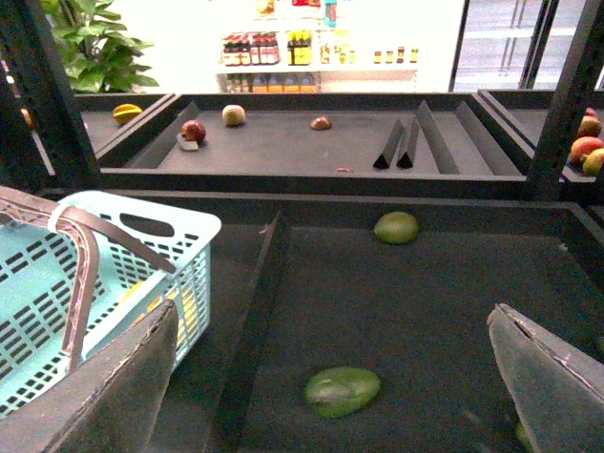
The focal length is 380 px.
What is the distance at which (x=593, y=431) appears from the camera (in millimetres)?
68

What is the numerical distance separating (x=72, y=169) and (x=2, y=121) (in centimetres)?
16.3

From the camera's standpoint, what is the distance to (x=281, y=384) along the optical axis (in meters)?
0.536

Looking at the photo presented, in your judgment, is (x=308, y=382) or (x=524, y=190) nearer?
(x=308, y=382)

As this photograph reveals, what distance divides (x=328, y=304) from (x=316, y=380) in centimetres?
18.5

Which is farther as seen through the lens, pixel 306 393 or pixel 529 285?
pixel 529 285

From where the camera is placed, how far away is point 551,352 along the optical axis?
0.078 meters

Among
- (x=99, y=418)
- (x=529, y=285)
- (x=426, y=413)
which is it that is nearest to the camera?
(x=99, y=418)

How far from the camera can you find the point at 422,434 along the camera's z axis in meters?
0.467

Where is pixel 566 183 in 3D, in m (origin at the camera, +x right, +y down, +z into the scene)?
(0.587, -0.095, 0.836)

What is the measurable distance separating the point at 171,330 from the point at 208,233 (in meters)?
0.428

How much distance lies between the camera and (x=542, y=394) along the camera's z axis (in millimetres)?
80

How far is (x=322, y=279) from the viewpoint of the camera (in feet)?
2.390

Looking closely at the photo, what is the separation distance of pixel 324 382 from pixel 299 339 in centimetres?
12.1

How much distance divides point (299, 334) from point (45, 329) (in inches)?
15.74

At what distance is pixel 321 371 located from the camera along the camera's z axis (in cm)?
52.3

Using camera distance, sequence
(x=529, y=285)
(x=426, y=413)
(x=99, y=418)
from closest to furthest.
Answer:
(x=99, y=418), (x=426, y=413), (x=529, y=285)

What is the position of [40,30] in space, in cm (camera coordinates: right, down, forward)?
(-53.2, -40.0, 77.1)

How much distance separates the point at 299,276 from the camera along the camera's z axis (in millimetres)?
738

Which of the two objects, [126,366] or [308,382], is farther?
[308,382]

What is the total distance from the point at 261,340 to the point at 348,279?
220mm

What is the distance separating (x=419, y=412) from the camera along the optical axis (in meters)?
0.491

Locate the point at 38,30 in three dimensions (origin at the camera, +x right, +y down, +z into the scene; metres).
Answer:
(-0.533, -0.396, 0.767)
